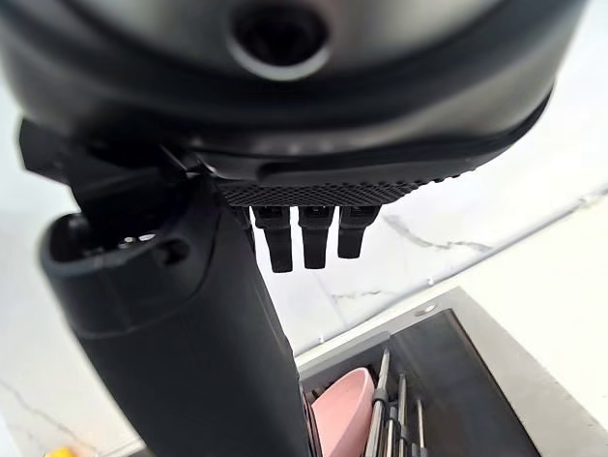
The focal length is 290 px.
### Give me the range from the camera to point (177, 31).
0.040 m

### Could you check which is nearer to the camera, point (523, 197) or point (12, 276)?
Point (523, 197)

### Please report the distance between the lens and point (494, 267).
0.403 m

### what is distance of point (93, 387) to the camera
0.560 m

